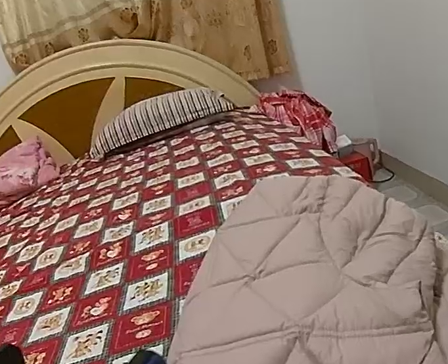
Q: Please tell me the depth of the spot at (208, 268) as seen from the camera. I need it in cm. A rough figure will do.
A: That's 40 centimeters.
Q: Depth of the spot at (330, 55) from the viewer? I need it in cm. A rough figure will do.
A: It's about 208 centimeters away.
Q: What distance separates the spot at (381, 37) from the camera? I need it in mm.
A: The depth is 1837 millimeters.
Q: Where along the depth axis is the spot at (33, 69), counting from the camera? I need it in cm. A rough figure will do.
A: That's 187 centimeters.
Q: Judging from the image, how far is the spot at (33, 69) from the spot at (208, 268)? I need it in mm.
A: roughly 1897 millimeters
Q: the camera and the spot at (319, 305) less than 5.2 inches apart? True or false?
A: False
